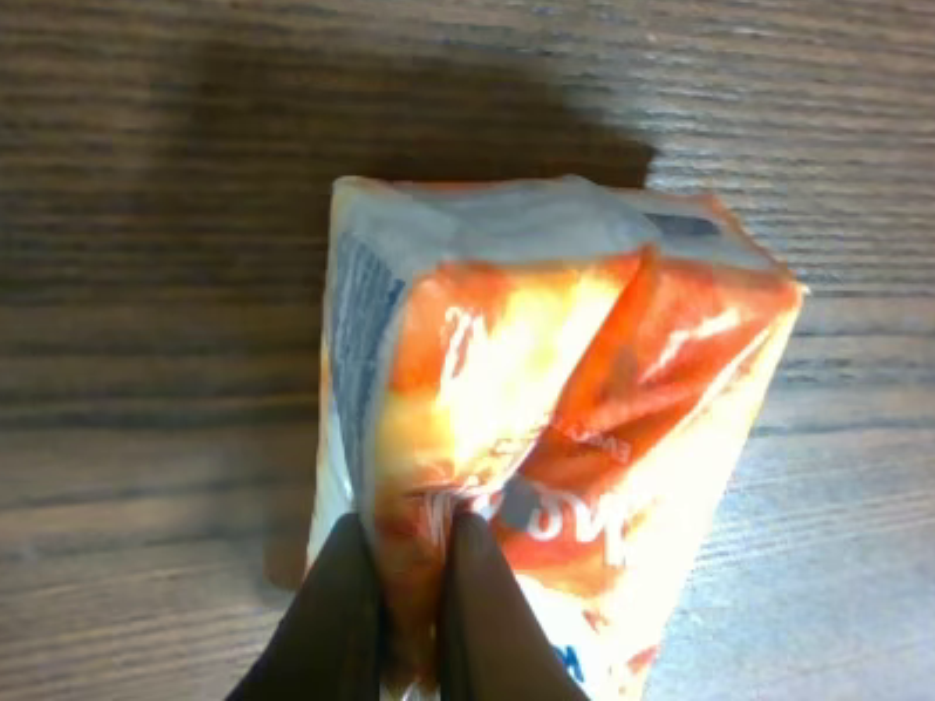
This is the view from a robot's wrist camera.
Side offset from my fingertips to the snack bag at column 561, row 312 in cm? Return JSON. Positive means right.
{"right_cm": 1.5}
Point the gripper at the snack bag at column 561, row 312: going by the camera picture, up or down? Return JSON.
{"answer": "up"}
